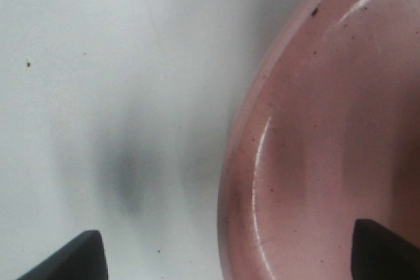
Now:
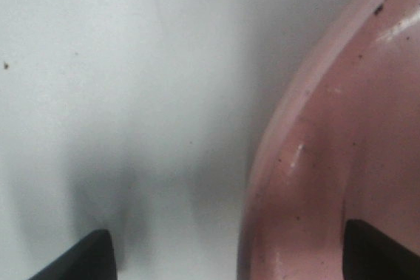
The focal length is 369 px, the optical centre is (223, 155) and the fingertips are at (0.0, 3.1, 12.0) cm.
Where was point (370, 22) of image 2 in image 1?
[310, 22]
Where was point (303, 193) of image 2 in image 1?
[273, 168]
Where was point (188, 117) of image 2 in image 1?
[176, 106]
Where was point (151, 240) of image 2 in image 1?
[149, 212]
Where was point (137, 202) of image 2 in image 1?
[137, 179]
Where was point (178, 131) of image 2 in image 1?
[169, 118]
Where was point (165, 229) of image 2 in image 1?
[159, 203]
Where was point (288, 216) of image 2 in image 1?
[262, 188]
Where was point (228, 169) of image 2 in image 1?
[211, 150]
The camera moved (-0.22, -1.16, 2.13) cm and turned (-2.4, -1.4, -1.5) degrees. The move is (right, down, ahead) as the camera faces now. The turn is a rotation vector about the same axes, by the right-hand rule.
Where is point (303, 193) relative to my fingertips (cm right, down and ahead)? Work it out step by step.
Same point in image 1: (273, 168)
Lens distortion: small
Without the rotation = (273, 168) rotated by (2.4, 1.4, 1.5) degrees = (282, 154)
Disparity in y = 154 − 193 = -39 px
Pixels from centre = 154 − 155 = -1 px
Depth = (focal length × move down − pixels from centre × move ahead) / disparity = (369 × (-1.16) − (-1) × 2.13) / (-39) = (-428.04 − (-2.13)) / (-39) = -425.91 / (-39) = 10.9 cm
Right of the camera = (x − centre x) × depth / focal length = (303 − 223) × 10.9 / 369 = 2.4 cm
Down from the camera = (y − centre y) × depth / focal length = (193 − 155) × 10.9 / 369 = 1.1 cm
From the fingertips = (right, down, depth) − fingertips = (2.4, 1.1, 10.9) − (0.0, 3.1, 12.0) = (2.4, -2.0, -1.1) cm
Would the fingertips close on that exact spot? no
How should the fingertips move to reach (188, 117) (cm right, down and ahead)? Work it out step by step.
Same point in image 1: (176, 106)
Lens distortion: small
Without the rotation = (176, 106) rotated by (2.4, 1.4, 1.5) degrees = (186, 89)
Disparity in y = 89 − 117 = -28 px
Pixels from centre = 89 − 155 = -66 px
Depth = (focal length × move down − pixels from centre × move ahead) / disparity = (369 × (-1.16) − (-66) × 2.13) / (-28) = (-428.04 − (-140.58)) / (-28) = -287.46 / (-28) = 10.3 cm
Right of the camera = (x − centre x) × depth / focal length = (188 − 223) × 10.3 / 369 = -1.0 cm
Down from the camera = (y − centre y) × depth / focal length = (117 − 155) × 10.3 / 369 = -1.1 cm
From the fingertips = (right, down, depth) − fingertips = (-1.0, -1.1, 10.3) − (0.0, 3.1, 12.0) = (-1.0, -4.2, -1.7) cm
Would the fingertips close on that exact spot? no
